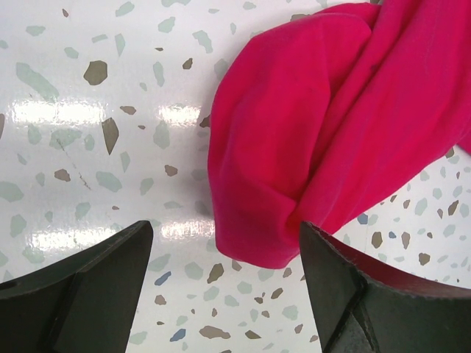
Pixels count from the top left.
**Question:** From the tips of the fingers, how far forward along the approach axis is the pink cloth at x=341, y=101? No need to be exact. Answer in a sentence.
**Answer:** The fingertips would draw level with the pink cloth at x=341, y=101 after a forward move of 5 inches.

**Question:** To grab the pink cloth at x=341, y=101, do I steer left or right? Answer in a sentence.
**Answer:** For alignment with the pink cloth at x=341, y=101, the direction of travel is right.

